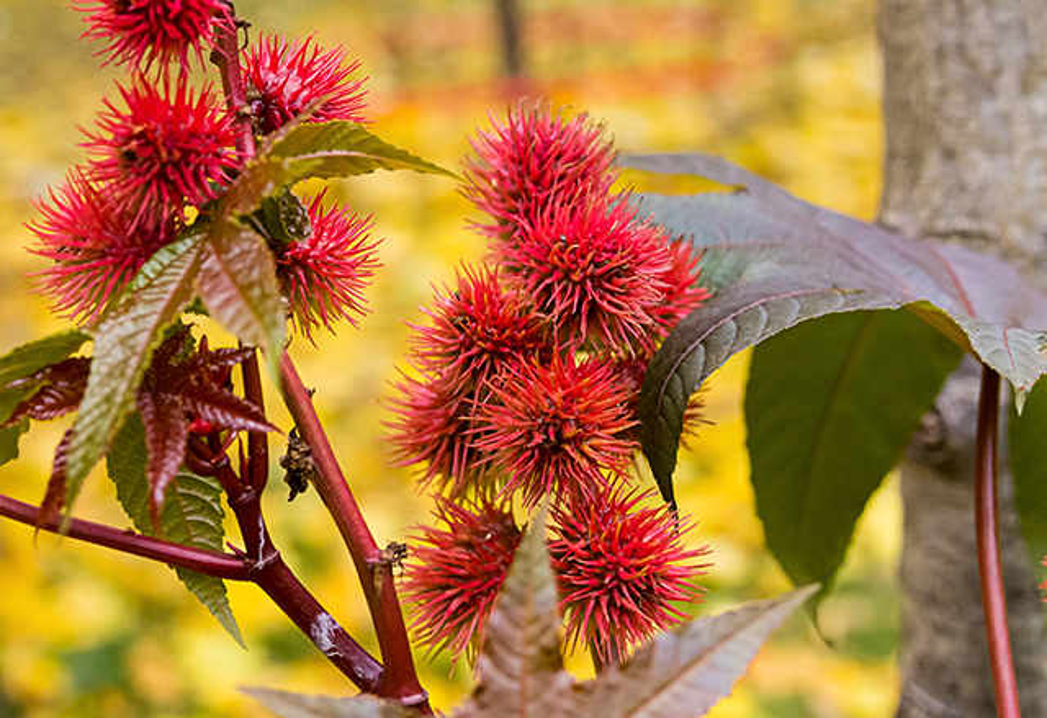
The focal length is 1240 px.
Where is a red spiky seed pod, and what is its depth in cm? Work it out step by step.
Position in the image: (622, 569)
Edges: (617, 489), (624, 656)
Size in the image = √((624 - 617)² + (656 - 489)²) = 167 px
Physical size ≈ 3.0 cm
Distance = focal length × physical size / size in the image = 1240 × 3.0 / 167 = 22.3 cm
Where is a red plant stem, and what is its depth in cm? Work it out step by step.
Position in the image: (288, 581)
Edges: (190, 440), (370, 692)
Size in the image = √((370 - 190)² + (692 - 440)²) = 310 px
Physical size ≈ 5.4 cm
Distance = focal length × physical size / size in the image = 1240 × 5.4 / 310 = 21.6 cm
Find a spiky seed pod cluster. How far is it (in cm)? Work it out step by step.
Position in the image: (548, 386)
Edges: (548, 112), (573, 641)
Size in the image = √((573 - 548)² + (641 - 112)²) = 530 px
Physical size ≈ 9.9 cm
Distance = focal length × physical size / size in the image = 1240 × 9.9 / 530 = 23.2 cm
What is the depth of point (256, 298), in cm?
18.4
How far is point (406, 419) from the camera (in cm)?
24.9
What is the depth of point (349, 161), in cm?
20.4
